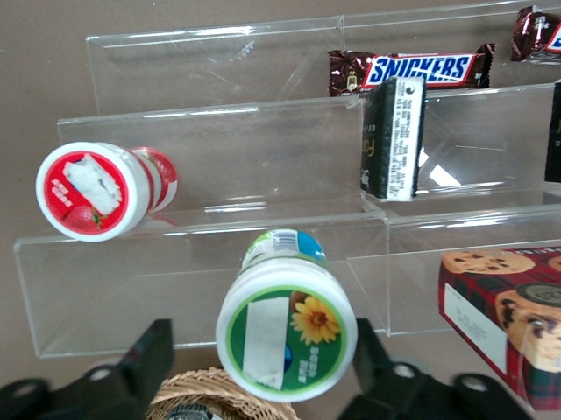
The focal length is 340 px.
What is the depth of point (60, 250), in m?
0.210
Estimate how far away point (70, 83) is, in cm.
33.1
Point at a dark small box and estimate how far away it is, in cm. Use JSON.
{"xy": [394, 138], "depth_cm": 20.4}
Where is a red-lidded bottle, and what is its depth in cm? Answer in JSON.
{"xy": [102, 188], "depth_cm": 17.9}
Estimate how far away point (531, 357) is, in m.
0.132
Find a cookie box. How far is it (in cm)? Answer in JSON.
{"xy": [508, 319], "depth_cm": 14.2}
